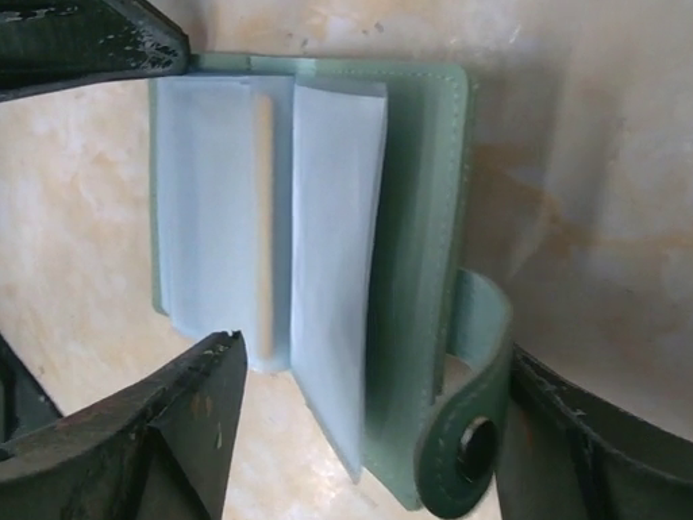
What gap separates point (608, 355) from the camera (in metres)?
0.133

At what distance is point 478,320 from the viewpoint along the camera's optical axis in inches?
5.13

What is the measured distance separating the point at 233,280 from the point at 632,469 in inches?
6.08

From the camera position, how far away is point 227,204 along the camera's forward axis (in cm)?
19.6

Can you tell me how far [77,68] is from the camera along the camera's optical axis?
18.7 cm

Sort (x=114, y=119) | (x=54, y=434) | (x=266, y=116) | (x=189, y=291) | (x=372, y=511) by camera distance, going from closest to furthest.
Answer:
(x=54, y=434) < (x=266, y=116) < (x=372, y=511) < (x=189, y=291) < (x=114, y=119)

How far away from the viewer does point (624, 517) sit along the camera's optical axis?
0.209 feet

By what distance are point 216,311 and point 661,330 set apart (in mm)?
144

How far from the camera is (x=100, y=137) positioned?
266 mm

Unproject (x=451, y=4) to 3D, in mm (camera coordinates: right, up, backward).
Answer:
(26, 62, -141)

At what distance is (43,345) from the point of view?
1.190 feet

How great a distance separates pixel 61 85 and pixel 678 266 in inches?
7.20

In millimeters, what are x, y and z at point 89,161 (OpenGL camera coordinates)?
(-119, 46, -277)

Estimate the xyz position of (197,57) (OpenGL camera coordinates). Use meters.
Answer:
(-0.052, 0.071, -0.208)

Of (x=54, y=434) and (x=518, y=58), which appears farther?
(x=518, y=58)

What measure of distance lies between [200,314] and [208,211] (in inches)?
1.56

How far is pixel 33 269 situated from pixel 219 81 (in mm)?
225

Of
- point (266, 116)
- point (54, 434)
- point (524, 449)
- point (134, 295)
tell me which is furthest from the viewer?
point (134, 295)

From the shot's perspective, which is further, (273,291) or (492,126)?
(273,291)

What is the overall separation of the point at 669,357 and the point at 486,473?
50mm

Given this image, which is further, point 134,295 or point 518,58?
point 134,295

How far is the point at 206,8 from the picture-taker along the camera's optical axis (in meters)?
0.201

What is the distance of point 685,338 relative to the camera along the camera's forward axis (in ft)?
0.397
